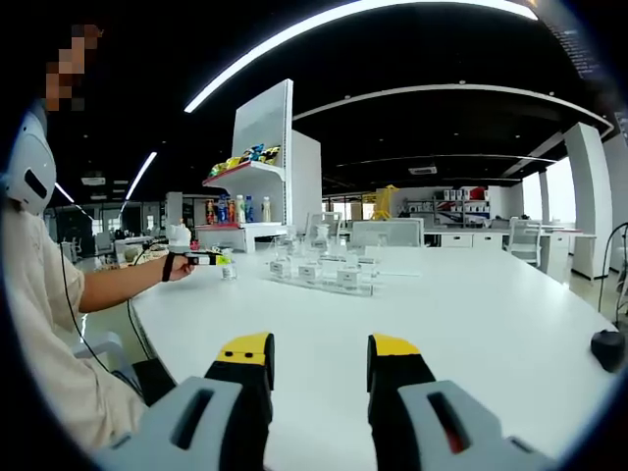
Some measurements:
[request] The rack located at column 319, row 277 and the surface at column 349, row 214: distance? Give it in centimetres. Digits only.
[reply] 522
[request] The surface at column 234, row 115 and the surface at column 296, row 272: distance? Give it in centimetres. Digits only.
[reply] 340
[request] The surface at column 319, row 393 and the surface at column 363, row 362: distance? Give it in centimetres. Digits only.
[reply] 7
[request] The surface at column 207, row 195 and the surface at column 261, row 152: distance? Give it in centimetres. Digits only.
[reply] 527
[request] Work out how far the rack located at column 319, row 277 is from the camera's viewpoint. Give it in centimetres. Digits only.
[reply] 51
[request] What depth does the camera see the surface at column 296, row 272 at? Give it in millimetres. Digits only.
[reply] 543
